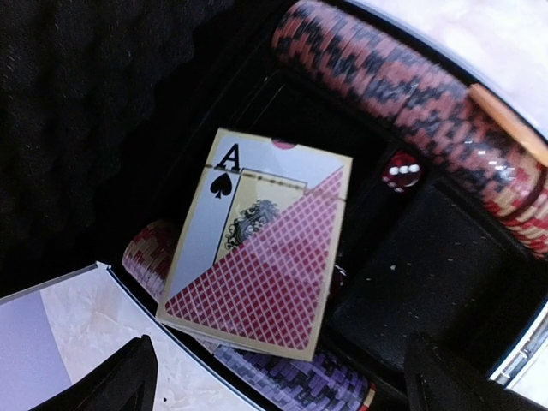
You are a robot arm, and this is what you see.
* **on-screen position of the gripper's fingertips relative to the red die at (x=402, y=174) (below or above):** below
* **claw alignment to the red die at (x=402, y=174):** right: 5.9 cm, up: 4.2 cm
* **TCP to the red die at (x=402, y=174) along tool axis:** 6.3 cm
